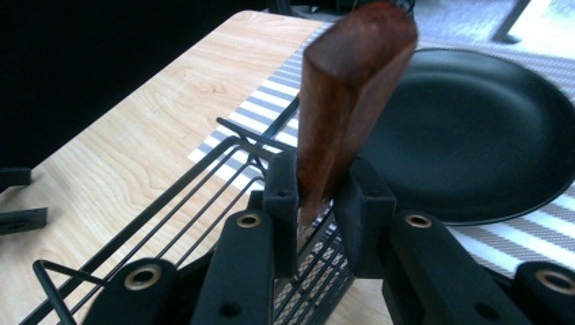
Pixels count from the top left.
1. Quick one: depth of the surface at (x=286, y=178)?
The depth is 8.5 cm.
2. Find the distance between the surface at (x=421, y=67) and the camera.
Around 31.8 cm.
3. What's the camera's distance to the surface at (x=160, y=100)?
The camera is 43.2 cm from the surface at (x=160, y=100).
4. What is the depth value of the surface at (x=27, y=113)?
Roughly 74.5 cm.
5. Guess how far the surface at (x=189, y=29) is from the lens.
Roughly 107.3 cm.
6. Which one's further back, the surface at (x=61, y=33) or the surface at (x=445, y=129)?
That's the surface at (x=61, y=33).
